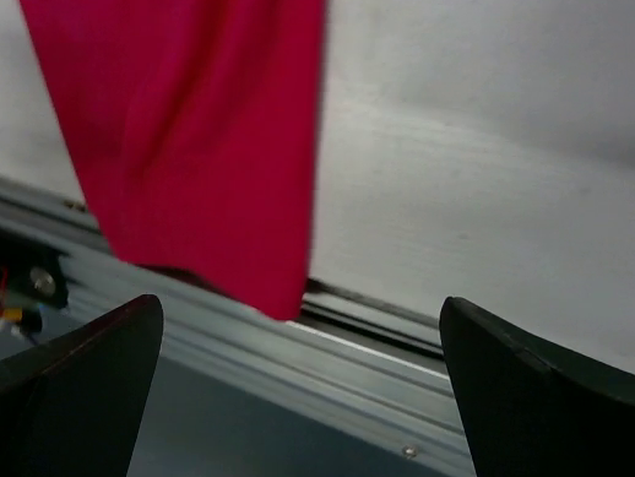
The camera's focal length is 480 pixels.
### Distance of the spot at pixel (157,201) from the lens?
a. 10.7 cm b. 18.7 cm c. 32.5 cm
c.

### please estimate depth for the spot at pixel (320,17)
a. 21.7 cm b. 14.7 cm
a.

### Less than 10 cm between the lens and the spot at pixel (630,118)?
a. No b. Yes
a.

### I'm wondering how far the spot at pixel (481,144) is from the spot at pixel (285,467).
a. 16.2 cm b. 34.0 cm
b.

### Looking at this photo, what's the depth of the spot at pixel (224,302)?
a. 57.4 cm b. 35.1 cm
b.

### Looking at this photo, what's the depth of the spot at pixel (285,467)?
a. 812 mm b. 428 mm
b.

